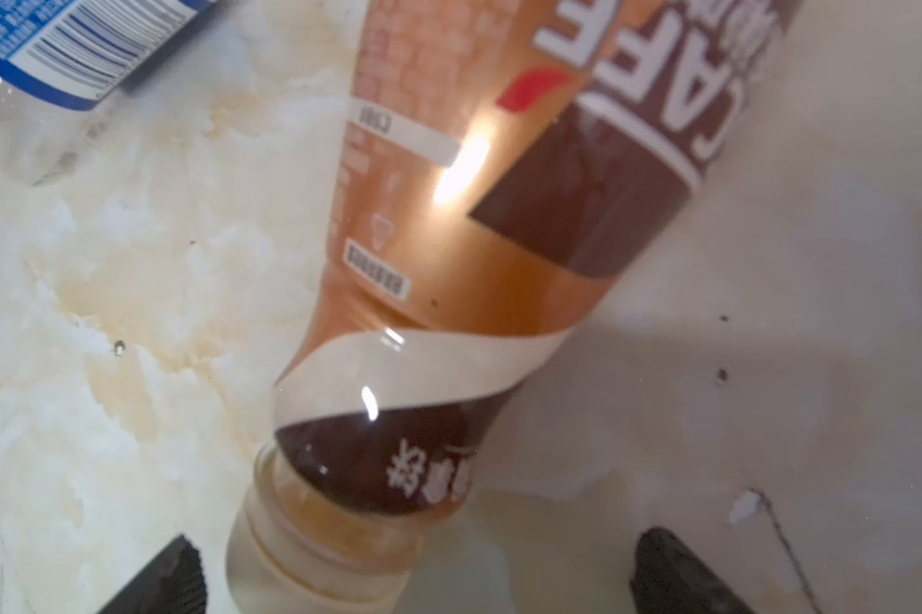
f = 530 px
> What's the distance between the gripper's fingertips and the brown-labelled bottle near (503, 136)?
Roughly 72 mm
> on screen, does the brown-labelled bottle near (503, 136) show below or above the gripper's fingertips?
Above
